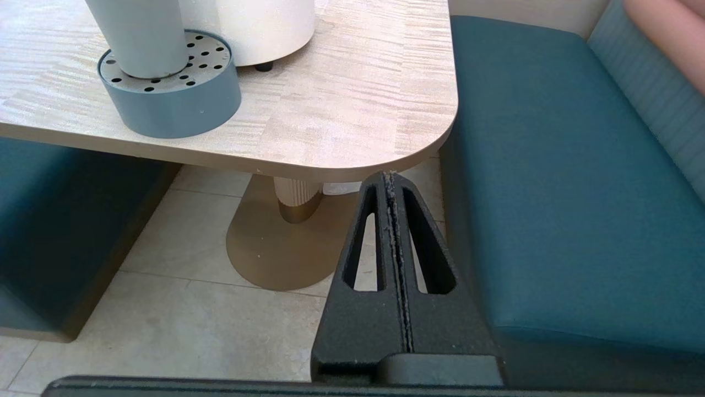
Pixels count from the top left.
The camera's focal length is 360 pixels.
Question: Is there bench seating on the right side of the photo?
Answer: Yes, there is.

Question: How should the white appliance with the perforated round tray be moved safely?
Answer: Keep it upright and support it from its base so that it doesn't tip or spill.

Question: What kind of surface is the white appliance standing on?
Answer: A light wood-look tabletop

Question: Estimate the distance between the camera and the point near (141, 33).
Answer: 0.283 meters

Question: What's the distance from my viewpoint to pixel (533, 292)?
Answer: 0.600 meters

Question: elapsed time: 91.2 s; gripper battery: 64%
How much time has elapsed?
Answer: 91.2 s

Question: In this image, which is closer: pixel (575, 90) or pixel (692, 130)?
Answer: pixel (692, 130)

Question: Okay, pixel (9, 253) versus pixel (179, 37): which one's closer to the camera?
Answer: pixel (179, 37)

